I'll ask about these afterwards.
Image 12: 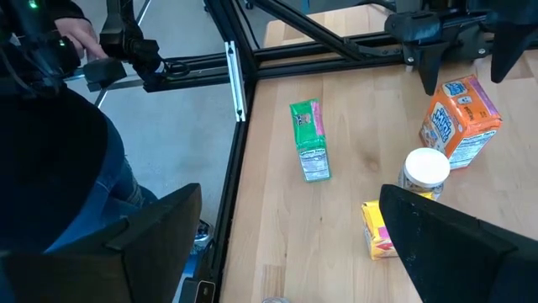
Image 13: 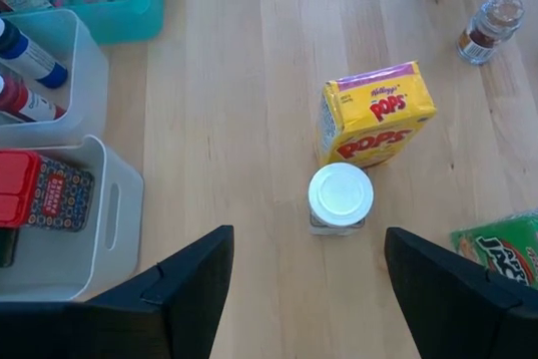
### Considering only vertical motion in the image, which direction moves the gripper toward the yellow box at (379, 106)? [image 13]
up

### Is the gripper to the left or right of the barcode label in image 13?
left

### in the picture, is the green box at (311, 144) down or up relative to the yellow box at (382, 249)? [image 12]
up

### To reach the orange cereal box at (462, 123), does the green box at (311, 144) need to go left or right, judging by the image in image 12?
right

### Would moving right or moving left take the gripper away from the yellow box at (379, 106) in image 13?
left

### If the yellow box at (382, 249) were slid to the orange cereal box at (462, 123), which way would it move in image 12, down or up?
up

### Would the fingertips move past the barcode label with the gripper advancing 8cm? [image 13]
No

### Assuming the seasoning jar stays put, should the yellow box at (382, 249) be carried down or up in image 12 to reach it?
up

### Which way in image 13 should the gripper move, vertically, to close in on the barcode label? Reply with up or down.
up

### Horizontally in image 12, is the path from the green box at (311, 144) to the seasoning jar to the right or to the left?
right

